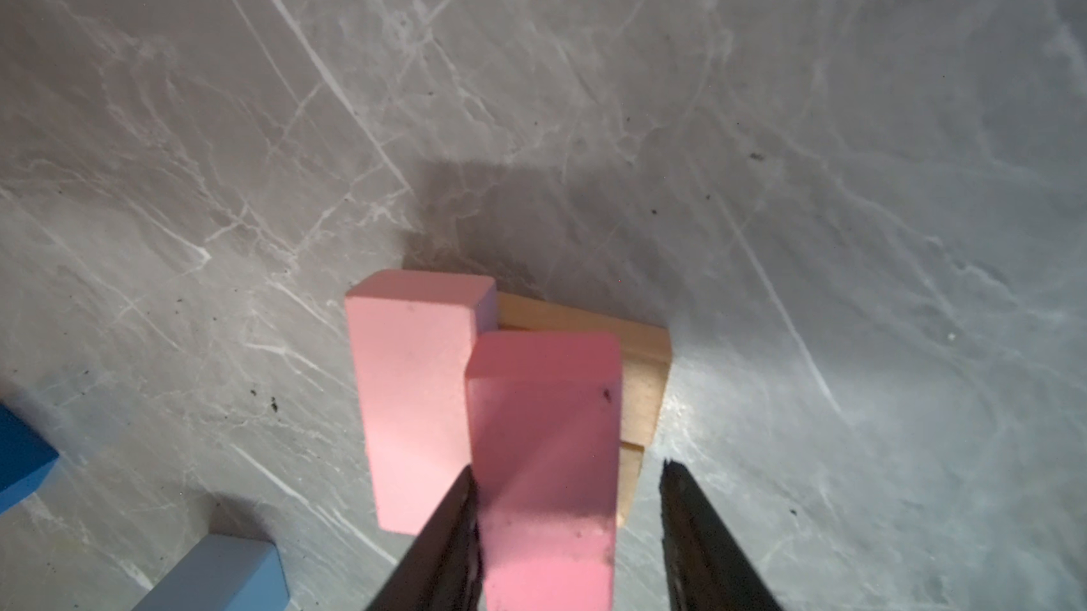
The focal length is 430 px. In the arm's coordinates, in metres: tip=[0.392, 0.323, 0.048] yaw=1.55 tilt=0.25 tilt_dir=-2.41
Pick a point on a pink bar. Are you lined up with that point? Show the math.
Pink bar: at (543, 378)
Going straight down, the gripper lands at: (569, 487)
Offset right in the image ≈ -0.003 m
Offset up in the image ≈ 0.032 m
Image right, in the arm's axes = (cos(yaw), sin(yaw)) = (cos(1.55), sin(1.55)) = (0.021, 1.000)
Image up, in the arm's axes = (-sin(yaw), cos(yaw)) = (-1.000, 0.021)
Move = offset right × image right + offset up × image up = -0.003 × (0.021, 1.000) + 0.032 × (-1.000, 0.021) = (-0.032, -0.002) m
Target = tip + move = (0.392, 0.323) + (-0.032, -0.002) = (0.360, 0.321) m
Length of the move = √((-0.032)² + (-0.002)²) = 0.032 m
Lined up (within 0.02 m)? 0.032 ≥ 0.02, so no
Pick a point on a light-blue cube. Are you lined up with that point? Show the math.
Light-blue cube: at (223, 594)
Going straight down, the gripper lands at: (569, 487)
Offset right in the image ≈ -0.121 m
Offset up in the image ≈ -0.072 m
Image right, in the arm's axes = (cos(yaw), sin(yaw)) = (cos(1.55), sin(1.55)) = (0.021, 1.000)
Image up, in the arm's axes = (-sin(yaw), cos(yaw)) = (-1.000, 0.021)
Move = offset right × image right + offset up × image up = -0.121 × (0.021, 1.000) + (-0.072) × (-1.000, 0.021) = (0.069, -0.123) m
Target = tip + move = (0.392, 0.323) + (0.069, -0.123) = (0.461, 0.200) m
Length of the move = √(0.069² + (-0.123)²) = 0.141 m
Lined up (within 0.02 m)? 0.141 ≥ 0.02, so no
